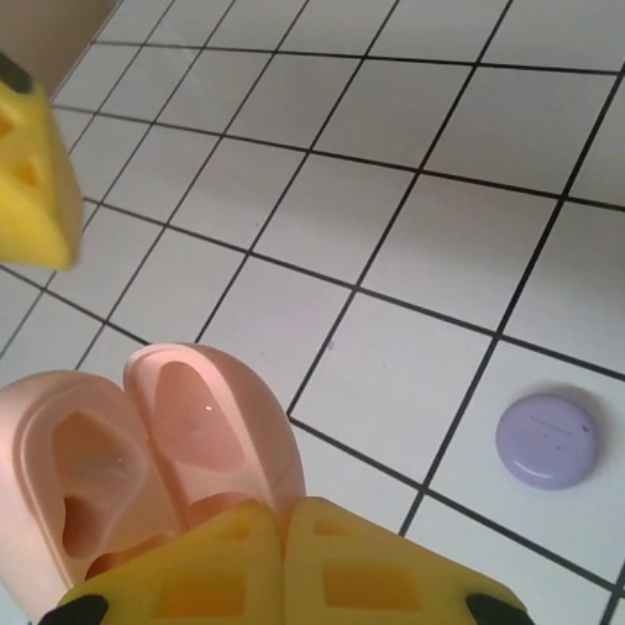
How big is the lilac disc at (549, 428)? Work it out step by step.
Actual size ≈ 4.8 cm
Endpoints: (549, 393), (549, 489)
Size in the image = 489 - 393 = 96 px
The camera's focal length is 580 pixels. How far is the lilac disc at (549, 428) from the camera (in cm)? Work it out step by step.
Depth = focal length * actual size / size in the image = 580 * 4.8 / 96 = 29.0 cm
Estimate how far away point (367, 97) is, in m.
0.469
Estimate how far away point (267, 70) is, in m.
0.541
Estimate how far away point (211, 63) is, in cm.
58.6
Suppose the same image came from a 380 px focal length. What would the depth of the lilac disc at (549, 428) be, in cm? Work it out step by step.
Depth = focal length * actual size / size in the image = 380 * 4.8 / 96 = 19.0 cm
